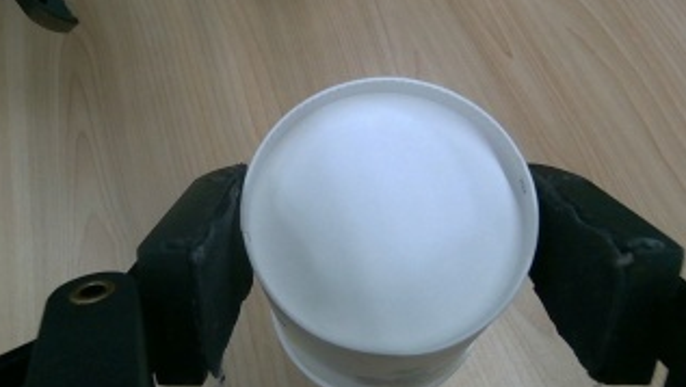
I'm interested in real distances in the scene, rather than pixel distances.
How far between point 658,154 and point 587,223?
9.95 inches

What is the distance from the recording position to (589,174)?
0.275 m

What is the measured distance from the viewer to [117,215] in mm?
281

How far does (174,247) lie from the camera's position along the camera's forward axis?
0.069m

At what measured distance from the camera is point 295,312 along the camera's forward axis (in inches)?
3.14

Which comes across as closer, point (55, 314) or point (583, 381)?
point (55, 314)

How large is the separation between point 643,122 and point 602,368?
0.265m

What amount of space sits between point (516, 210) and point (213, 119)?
0.818ft

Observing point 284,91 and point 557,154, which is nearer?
point 557,154

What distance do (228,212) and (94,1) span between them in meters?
0.342

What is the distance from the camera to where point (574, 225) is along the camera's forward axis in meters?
0.077

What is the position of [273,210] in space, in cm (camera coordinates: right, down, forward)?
(-1.3, 0.3, 8.7)

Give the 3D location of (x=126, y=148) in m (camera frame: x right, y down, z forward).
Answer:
(-0.137, -0.029, 0.297)

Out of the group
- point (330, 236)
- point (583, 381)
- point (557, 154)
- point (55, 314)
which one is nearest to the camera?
point (55, 314)

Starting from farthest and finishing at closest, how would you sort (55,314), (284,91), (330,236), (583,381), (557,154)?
(284,91)
(557,154)
(583,381)
(330,236)
(55,314)

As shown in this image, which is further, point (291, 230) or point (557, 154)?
point (557, 154)

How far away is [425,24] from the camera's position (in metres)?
0.319

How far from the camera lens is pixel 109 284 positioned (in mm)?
69

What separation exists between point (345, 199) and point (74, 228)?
9.89 inches

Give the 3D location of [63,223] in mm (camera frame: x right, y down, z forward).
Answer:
(-166, 18, 281)

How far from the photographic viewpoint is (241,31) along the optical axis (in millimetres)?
325

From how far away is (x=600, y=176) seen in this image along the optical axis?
27.4cm

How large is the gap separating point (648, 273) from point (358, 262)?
0.044 metres
